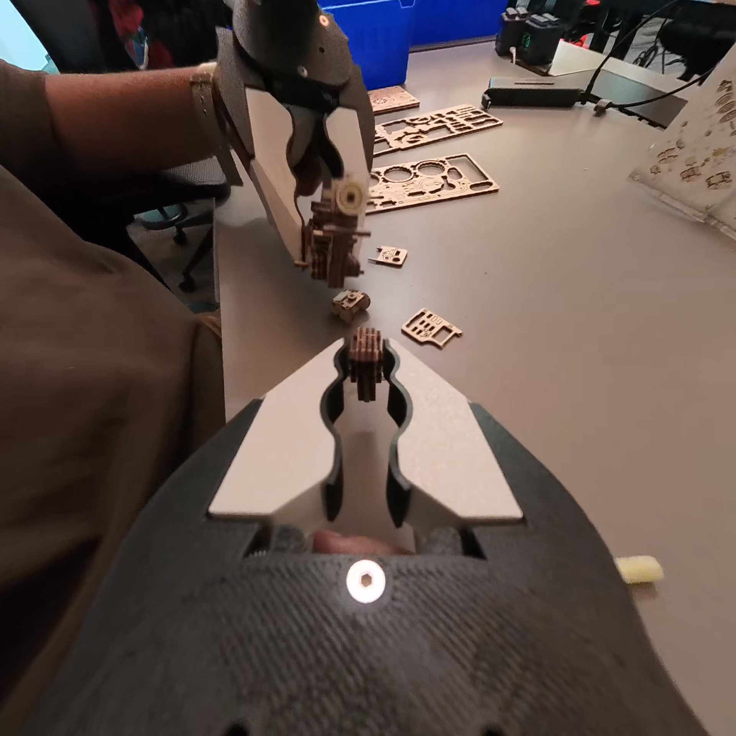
Q: Tell me how far it is between the spot at (x=225, y=328) and the spot at (x=627, y=531). (Unit: m) A rough figure will do.
A: ~0.29 m
Q: Distance between the spot at (x=473, y=503) and the spot at (x=155, y=214) please
(Unit: m) A rough figure will do.
A: Just about 2.14 m.
Q: For my depth test, please say which of the spot at (x=475, y=146) and the spot at (x=473, y=503) is the farther object.
A: The spot at (x=475, y=146) sits farther back.
